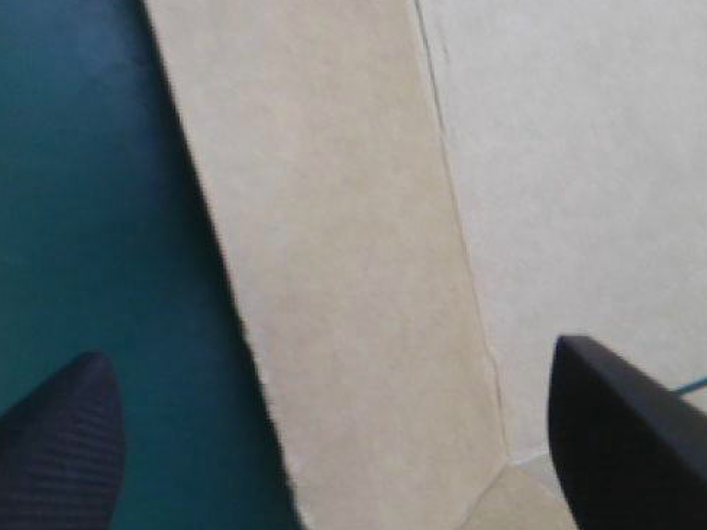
Q1. Can you tell how far the surface at (483, 329) is from the camera? Use cm. Tell me briefly.
A1. About 26.3cm from the camera.

Q2. how far away is the surface at (507, 164) from the surface at (28, 12)
Use cm. Tell me briefly.
A2. 16.2cm or so.

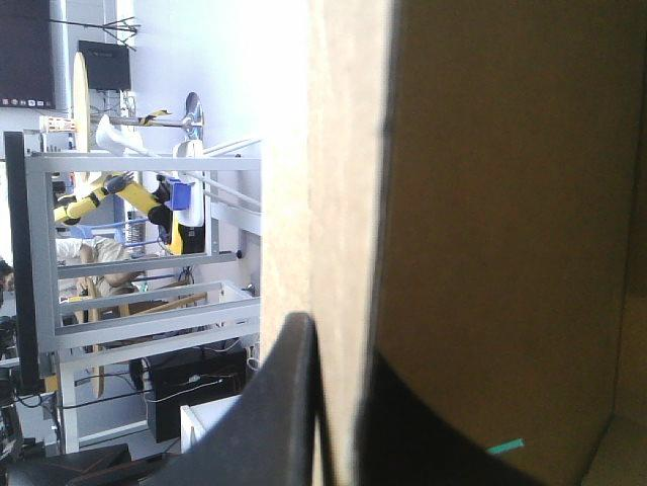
Q3. Can you tell how far the surface at (327, 451) is from the camera? Use cm. Tell me briefly.
A3. About 8.7cm from the camera.

Q4. how far away is the surface at (196, 257) from the surface at (389, 394)
Use cm. Tell me briefly.
A4. 233.1cm or so.

